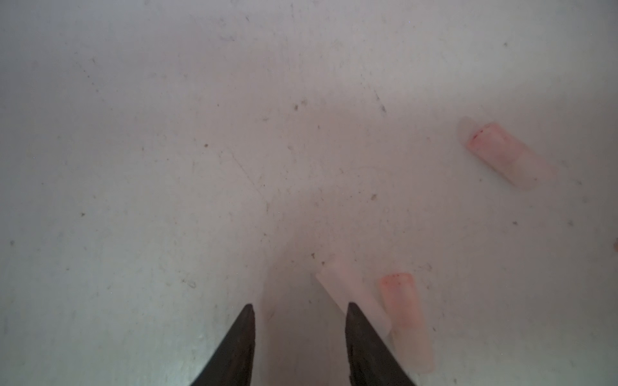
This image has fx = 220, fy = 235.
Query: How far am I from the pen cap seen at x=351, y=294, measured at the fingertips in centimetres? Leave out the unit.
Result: 3.1
